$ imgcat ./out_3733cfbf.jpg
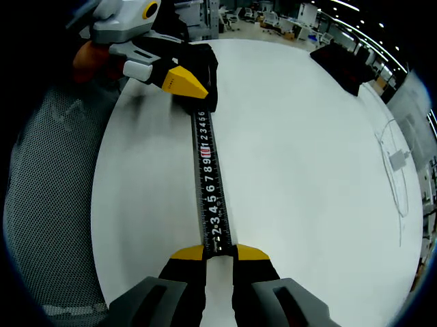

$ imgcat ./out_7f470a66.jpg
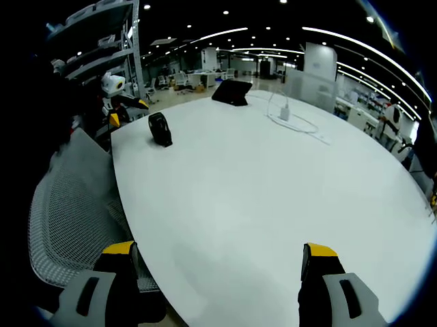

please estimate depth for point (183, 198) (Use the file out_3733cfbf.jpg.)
Approximately 0.138 m.
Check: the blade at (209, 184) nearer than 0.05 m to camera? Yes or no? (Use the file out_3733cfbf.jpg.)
no
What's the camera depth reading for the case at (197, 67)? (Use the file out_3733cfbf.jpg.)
The camera is 0.140 m from the case at (197, 67).
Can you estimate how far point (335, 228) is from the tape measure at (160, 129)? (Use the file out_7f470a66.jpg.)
Close to 0.477 m.
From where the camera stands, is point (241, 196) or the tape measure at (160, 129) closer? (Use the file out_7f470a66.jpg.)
I'd say point (241, 196).
